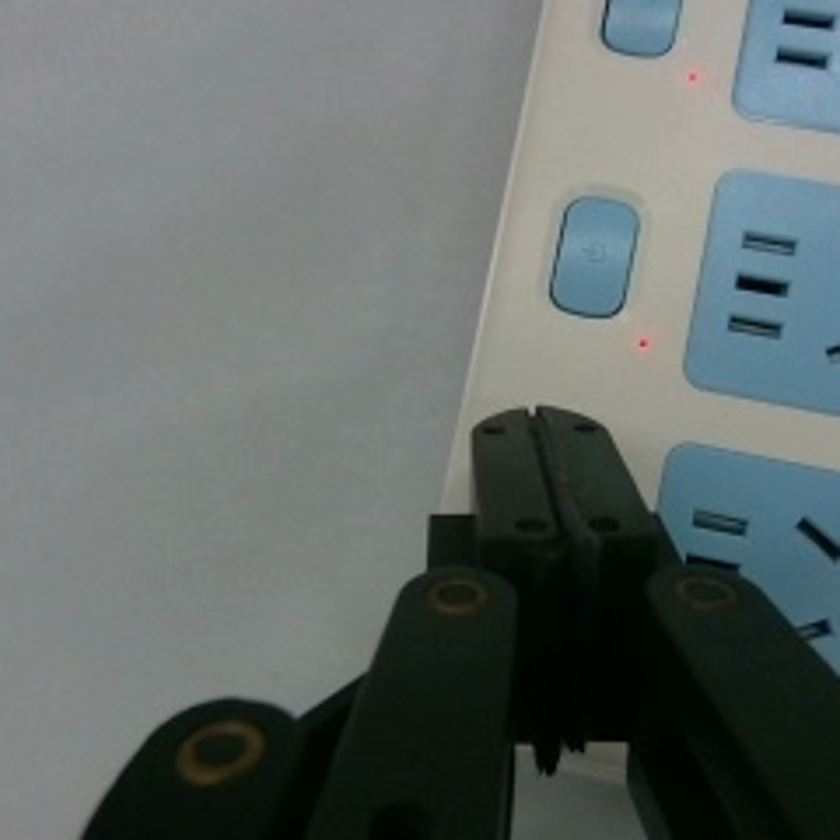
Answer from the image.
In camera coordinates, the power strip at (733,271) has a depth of 4 inches.
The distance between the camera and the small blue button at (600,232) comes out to 5 inches.
